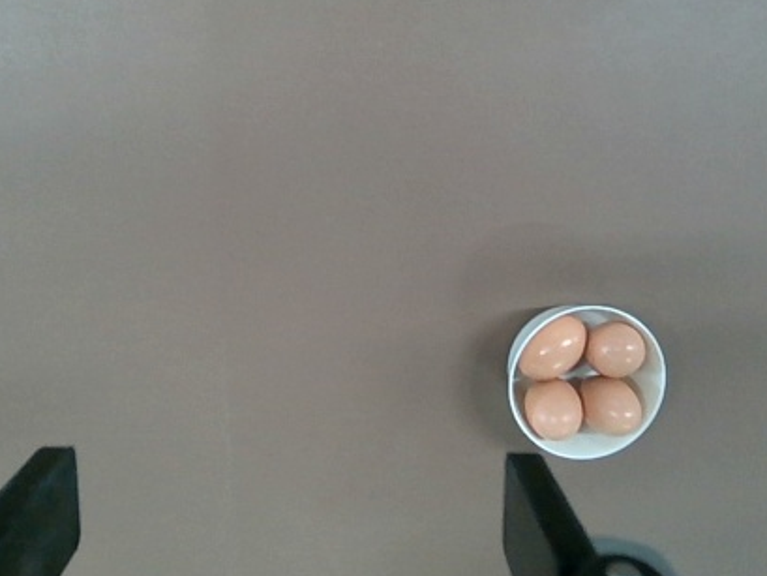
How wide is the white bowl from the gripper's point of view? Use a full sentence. For the white bowl, the width is 0.115 meters.
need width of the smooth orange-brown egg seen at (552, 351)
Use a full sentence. From the image, the width of the smooth orange-brown egg seen at (552, 351) is estimated at 0.036 meters.
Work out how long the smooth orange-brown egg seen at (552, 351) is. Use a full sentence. In the real world, the longest dimension of the smooth orange-brown egg seen at (552, 351) is about 0.058 meters.
